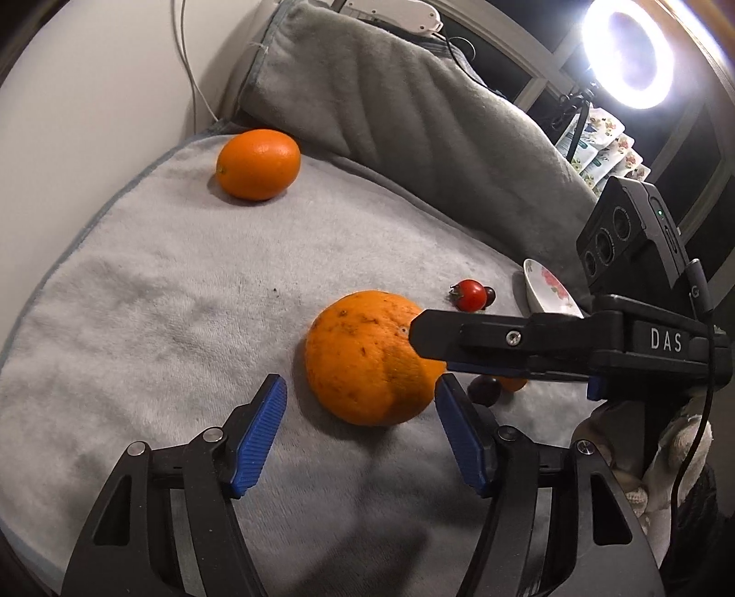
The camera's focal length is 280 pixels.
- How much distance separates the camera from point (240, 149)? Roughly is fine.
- 7 in
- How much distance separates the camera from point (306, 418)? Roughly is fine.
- 5 in
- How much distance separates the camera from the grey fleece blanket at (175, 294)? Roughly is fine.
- 5 in
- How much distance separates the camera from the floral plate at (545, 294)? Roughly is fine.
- 15 in
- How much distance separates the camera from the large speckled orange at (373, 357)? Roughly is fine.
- 5 in
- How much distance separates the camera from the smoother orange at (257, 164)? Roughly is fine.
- 7 in
